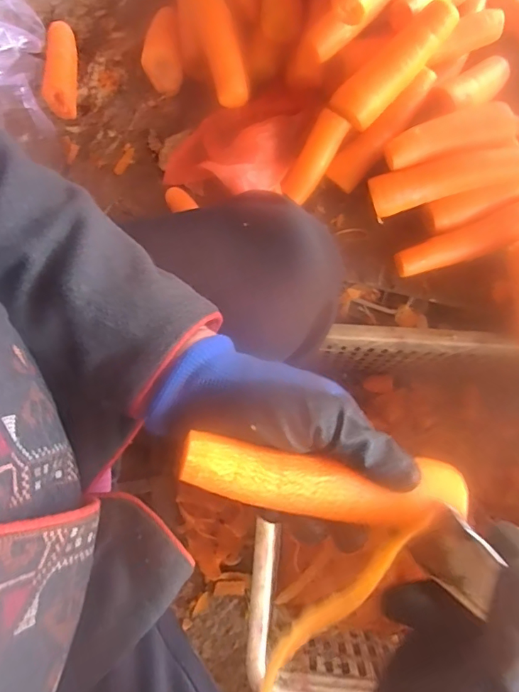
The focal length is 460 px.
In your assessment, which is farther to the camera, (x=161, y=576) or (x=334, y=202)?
(x=334, y=202)

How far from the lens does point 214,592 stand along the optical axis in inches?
28.29

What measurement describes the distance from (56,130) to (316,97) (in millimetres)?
310

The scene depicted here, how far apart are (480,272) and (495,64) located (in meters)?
0.239

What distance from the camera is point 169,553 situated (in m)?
0.357

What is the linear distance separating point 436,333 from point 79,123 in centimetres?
48.2

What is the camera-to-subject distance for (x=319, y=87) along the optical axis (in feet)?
1.538

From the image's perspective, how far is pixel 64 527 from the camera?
21.9 cm

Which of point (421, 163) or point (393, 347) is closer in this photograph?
point (421, 163)

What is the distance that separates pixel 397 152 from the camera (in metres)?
0.440

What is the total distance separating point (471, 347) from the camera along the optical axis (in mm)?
478

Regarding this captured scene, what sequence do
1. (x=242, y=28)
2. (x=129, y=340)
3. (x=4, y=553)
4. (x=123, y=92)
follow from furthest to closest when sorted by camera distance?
(x=123, y=92) > (x=242, y=28) > (x=129, y=340) > (x=4, y=553)

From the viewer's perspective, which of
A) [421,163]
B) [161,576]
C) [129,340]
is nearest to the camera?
[129,340]

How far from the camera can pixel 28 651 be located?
0.204m

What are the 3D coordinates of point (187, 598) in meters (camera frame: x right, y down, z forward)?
(-0.104, 0.374, 0.725)

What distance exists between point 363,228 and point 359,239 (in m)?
0.012

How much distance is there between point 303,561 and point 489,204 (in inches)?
19.39

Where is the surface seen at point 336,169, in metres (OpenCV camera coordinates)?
(0.085, -0.196, 0.483)

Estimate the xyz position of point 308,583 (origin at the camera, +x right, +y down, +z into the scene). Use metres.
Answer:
(0.064, 0.297, 0.602)

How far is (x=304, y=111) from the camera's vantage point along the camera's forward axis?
0.483 metres

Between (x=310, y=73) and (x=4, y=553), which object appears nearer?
(x=4, y=553)

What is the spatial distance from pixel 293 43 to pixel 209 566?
28.05 inches

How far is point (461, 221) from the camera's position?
458mm
